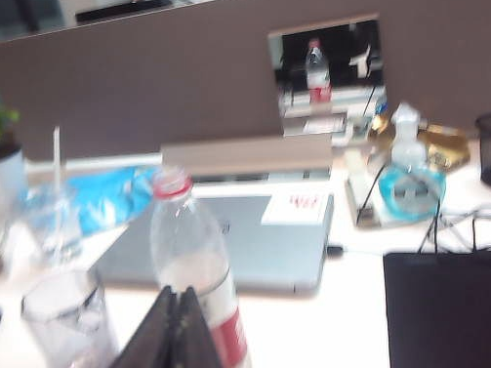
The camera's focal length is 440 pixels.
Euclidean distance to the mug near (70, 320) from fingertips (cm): 36.3
